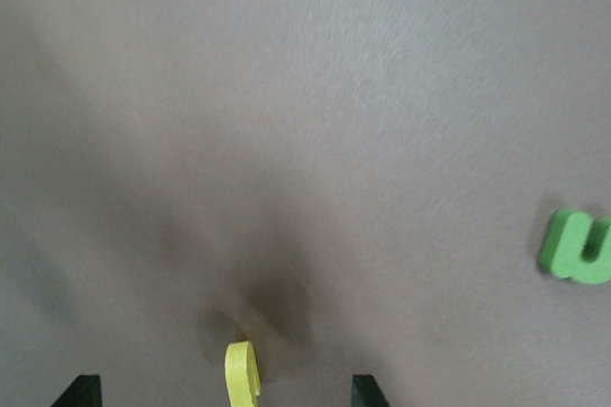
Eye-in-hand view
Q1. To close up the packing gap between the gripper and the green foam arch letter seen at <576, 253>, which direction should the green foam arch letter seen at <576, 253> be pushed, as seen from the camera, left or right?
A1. Left

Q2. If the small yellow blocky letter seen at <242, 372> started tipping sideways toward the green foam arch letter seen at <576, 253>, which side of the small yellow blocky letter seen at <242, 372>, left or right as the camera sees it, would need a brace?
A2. Right

